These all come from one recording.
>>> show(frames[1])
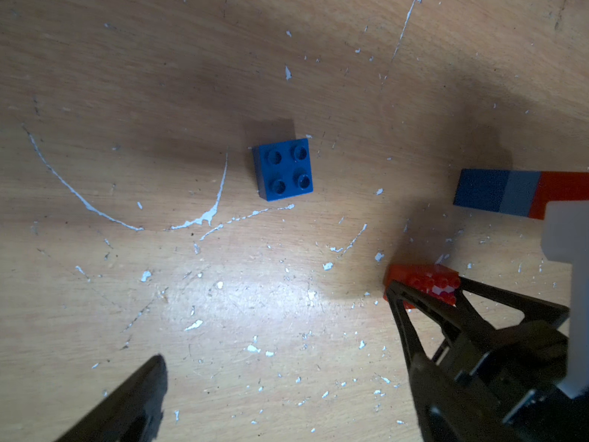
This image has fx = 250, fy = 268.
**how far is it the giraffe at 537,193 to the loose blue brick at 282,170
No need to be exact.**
roughly 0.18 meters

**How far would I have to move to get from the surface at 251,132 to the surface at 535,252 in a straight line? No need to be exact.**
Just about 0.37 meters.

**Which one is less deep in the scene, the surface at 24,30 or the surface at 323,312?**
It's the surface at 24,30.

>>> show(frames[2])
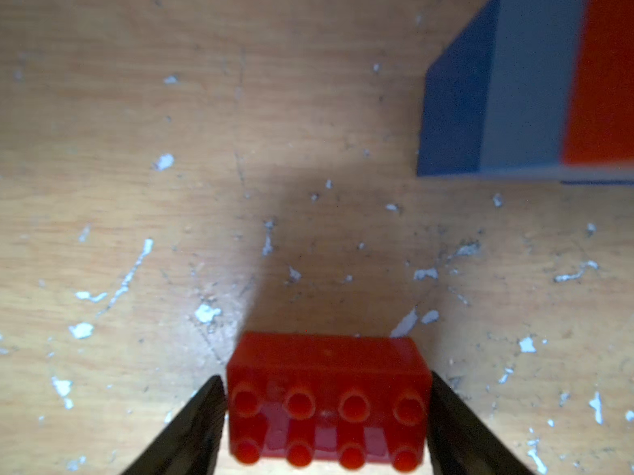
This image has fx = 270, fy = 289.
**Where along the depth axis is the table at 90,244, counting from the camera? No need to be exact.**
Roughly 0.10 meters from the viewpoint.

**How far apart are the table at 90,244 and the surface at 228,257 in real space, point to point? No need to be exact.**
I'd say 0.05 meters.

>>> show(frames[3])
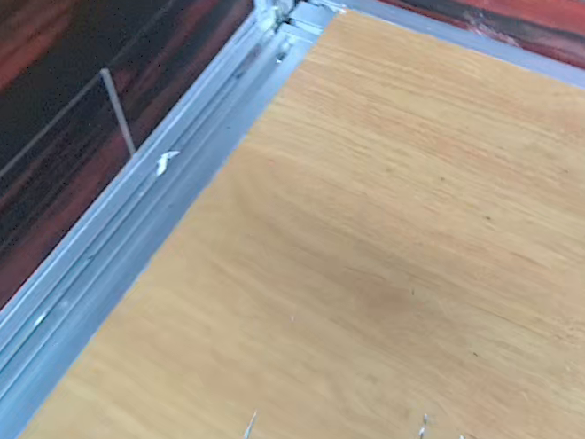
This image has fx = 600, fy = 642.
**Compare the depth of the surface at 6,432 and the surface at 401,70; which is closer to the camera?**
The surface at 6,432 is closer to the camera.

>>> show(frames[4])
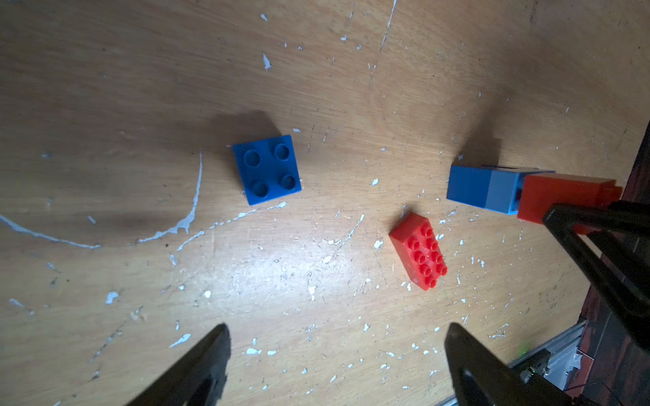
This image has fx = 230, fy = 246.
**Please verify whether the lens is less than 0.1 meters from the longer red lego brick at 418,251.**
No

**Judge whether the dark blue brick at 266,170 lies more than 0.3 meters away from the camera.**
No

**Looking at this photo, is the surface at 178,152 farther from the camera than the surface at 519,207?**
No

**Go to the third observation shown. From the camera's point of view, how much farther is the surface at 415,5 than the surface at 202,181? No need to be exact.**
Depth difference is 0.07 meters.

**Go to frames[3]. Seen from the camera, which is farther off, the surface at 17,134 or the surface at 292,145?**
Looks like the surface at 292,145.

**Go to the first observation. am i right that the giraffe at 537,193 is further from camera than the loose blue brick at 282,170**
Yes

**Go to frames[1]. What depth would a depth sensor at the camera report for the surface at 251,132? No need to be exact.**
0.16 meters.

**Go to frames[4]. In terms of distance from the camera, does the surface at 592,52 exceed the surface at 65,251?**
Yes

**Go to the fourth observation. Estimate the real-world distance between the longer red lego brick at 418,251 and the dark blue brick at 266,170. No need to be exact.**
Around 0.15 meters, point to point.

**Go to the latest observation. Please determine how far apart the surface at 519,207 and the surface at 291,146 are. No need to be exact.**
That's roughly 0.18 meters.

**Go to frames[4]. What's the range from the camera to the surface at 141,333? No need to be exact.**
It's 0.14 meters away.

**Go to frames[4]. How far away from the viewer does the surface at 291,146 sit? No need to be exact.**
I'd say 0.13 meters.

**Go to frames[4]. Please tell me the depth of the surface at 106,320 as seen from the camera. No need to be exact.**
The surface at 106,320 sits about 0.13 meters away.

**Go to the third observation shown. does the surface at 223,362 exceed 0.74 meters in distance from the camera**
No

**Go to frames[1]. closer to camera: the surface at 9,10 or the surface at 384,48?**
It's the surface at 9,10.

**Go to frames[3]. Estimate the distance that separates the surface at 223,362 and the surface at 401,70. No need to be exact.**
Just about 0.24 meters.

